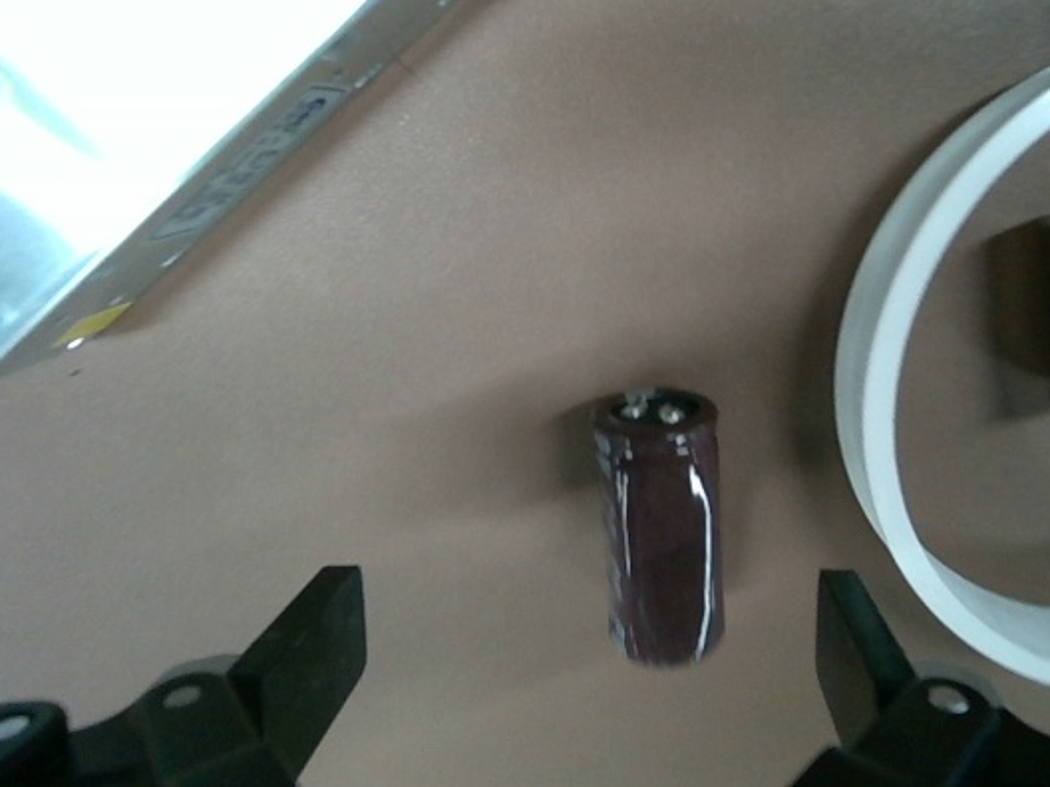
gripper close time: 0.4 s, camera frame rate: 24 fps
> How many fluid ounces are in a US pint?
There are 16 US fluid ounces in a US pint.
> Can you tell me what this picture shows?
A dark brown cylindrical capacitor lies between two black gripper jaws, with part of a white ring to the right and a shiny, metal-edged object at the upper left.
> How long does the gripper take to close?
The gripper takes 0.4 s to close.
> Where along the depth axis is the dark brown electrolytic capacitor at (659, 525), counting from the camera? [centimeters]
18
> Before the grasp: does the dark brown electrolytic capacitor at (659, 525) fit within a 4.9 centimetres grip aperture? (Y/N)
Y
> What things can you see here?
A capacitor, a white ring, a metallic-edged object, a dark block and black gripper jaws.
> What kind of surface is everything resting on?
Everything is resting on a plain, brownish-tan surface.
